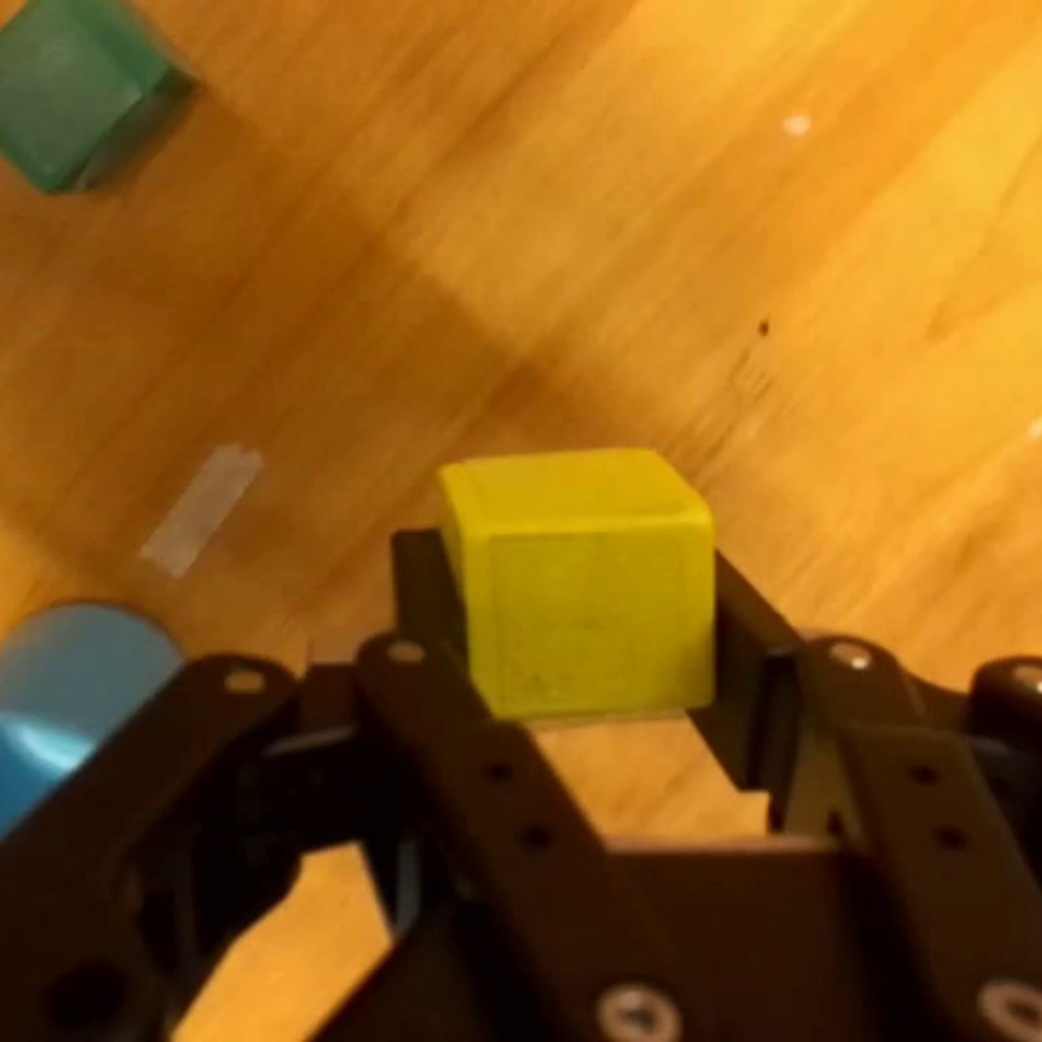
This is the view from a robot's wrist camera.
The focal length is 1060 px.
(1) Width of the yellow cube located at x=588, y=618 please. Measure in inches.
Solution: Around 1.4 in.
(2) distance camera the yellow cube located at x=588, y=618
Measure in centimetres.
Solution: Around 14.6 cm.
